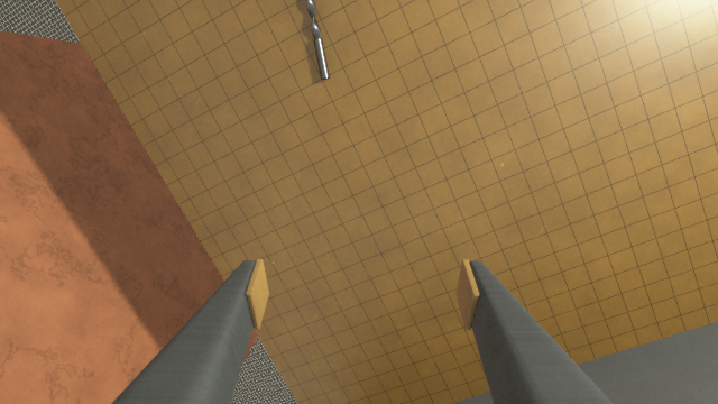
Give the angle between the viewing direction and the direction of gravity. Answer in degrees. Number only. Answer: 17
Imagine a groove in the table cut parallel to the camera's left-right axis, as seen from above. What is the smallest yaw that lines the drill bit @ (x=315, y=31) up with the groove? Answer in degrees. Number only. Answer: 80
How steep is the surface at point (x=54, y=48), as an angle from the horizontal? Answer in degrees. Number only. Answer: 90
